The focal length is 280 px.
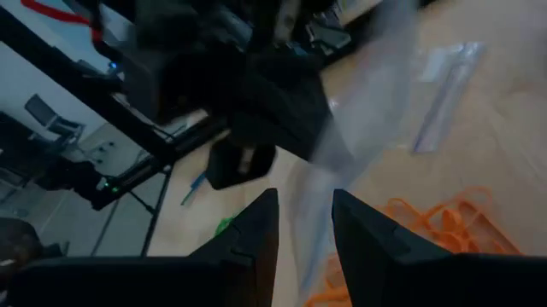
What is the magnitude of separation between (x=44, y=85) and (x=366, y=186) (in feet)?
14.464

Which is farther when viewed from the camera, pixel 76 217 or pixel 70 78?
pixel 76 217

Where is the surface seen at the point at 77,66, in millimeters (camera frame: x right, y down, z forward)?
(-346, -153, 478)

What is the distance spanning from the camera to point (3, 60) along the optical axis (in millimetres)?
3172

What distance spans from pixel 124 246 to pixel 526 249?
2185 millimetres

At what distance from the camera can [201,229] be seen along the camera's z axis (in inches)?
16.03

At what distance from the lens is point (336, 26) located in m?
0.479

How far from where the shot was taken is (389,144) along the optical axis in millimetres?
306

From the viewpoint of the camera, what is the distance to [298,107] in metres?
0.169

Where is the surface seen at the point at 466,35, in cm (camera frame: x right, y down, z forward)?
(23.9, -15.0, 34.3)

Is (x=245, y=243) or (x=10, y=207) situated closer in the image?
(x=245, y=243)

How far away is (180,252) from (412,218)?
31.5 cm

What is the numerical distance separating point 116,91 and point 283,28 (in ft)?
1.487

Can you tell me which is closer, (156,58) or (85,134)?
(156,58)

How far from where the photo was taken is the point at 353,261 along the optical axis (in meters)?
0.080

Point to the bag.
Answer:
(375,94)

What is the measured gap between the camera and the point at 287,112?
0.166 metres

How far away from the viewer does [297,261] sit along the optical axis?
0.922 feet
